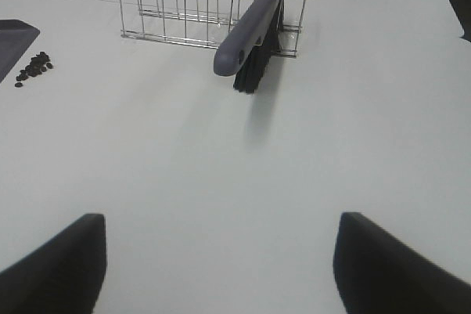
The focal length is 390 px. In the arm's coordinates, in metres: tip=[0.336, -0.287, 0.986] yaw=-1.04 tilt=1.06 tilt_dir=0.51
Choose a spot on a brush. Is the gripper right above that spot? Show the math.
Brush: pixel (252, 30)
Where the gripper would land: below the image
Gap right in the image ≈ 0.048 m
Gap up in the image ≈ 0.333 m
Image right, in the arm's axes = (cos(yaw), sin(yaw)) = (cos(-1.04), sin(-1.04)) = (0.506, -0.862)
Image up, in the arm's axes = (-sin(yaw), cos(yaw)) = (0.862, 0.506)
Move = gap right × image right + gap up × image up = 0.048 × (0.506, -0.862) + 0.333 × (0.862, 0.506) = (0.311, 0.127) m
Goal = tip + move = (0.336, -0.287) + (0.311, 0.127) = (0.647, -0.160) m
Distance to move = √(0.311² + 0.127²) = 0.336 m
Lined up (within 0.02 m)? 0.336 ≥ 0.02, so no
